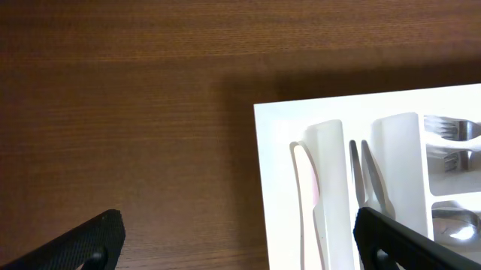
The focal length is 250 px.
- the utensil at pixel <456, 222> separation from fingertips: 33.7 cm
